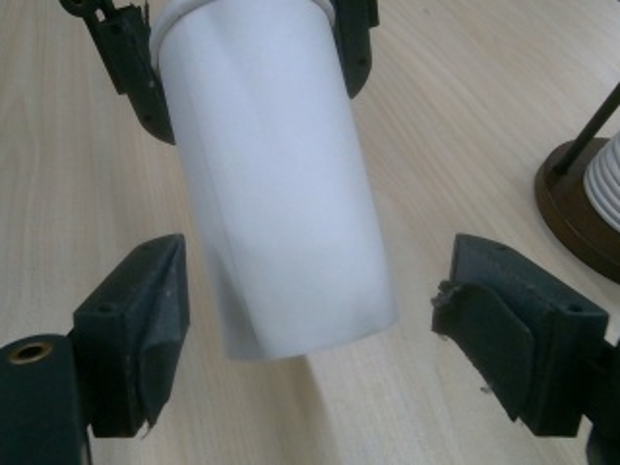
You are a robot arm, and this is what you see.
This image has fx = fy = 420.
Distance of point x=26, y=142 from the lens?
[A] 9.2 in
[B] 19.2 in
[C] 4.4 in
A
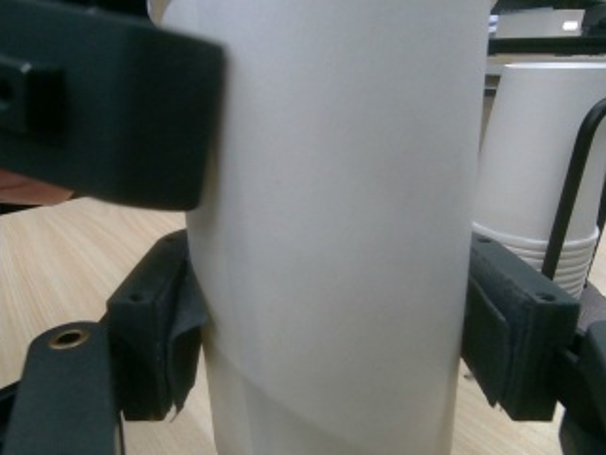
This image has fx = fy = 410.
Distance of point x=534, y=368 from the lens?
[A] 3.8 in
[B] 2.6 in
B
